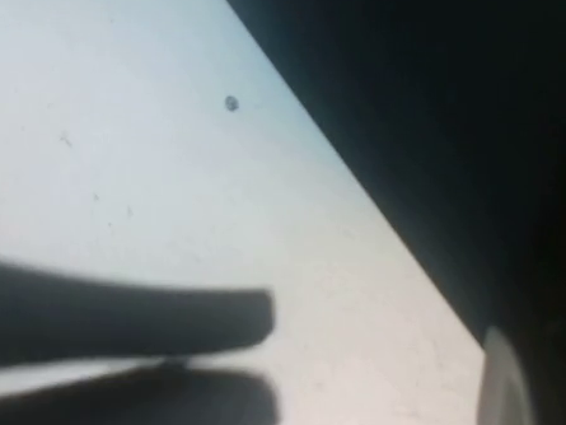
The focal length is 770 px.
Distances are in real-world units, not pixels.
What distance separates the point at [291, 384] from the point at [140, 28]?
3.7 in.

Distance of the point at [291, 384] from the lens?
7.4 in.

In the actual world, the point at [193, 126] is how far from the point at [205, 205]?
0.8 in.

